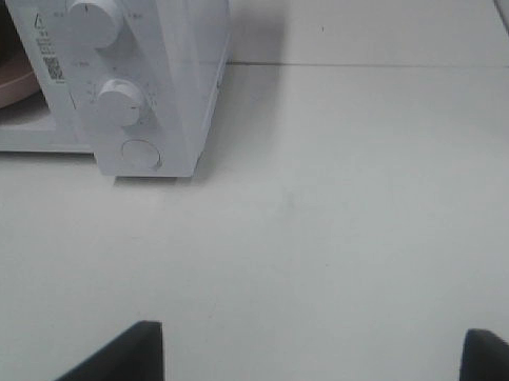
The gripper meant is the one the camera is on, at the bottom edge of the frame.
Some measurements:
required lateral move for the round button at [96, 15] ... Left
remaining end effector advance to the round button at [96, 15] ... 32 centimeters
